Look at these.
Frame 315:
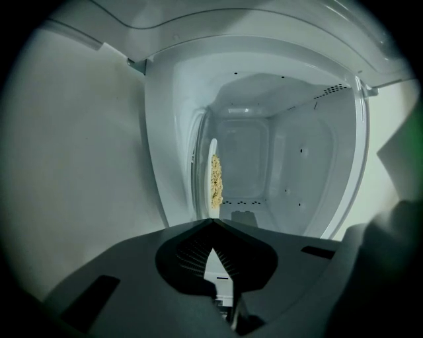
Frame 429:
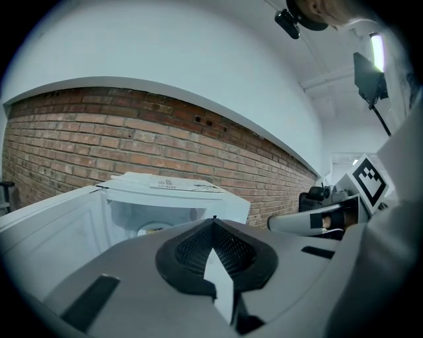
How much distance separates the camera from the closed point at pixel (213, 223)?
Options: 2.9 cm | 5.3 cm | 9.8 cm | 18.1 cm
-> 9.8 cm
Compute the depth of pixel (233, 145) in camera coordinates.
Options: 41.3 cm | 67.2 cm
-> 67.2 cm
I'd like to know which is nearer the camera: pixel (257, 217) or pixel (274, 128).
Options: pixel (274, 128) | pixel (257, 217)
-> pixel (274, 128)
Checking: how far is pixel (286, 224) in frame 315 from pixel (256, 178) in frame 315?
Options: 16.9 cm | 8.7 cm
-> 16.9 cm
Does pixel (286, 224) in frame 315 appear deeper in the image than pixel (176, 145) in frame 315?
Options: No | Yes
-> Yes
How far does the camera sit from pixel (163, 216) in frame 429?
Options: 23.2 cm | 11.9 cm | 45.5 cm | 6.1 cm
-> 45.5 cm
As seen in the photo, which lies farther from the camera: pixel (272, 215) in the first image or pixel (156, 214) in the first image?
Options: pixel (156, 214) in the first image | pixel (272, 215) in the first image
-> pixel (272, 215) in the first image
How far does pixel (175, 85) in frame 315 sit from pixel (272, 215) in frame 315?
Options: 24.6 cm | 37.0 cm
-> 37.0 cm
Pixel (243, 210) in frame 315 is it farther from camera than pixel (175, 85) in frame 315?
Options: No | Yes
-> Yes
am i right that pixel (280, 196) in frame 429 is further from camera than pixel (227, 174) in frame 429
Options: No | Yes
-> Yes
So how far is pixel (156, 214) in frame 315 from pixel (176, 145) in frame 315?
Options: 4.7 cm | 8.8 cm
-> 8.8 cm
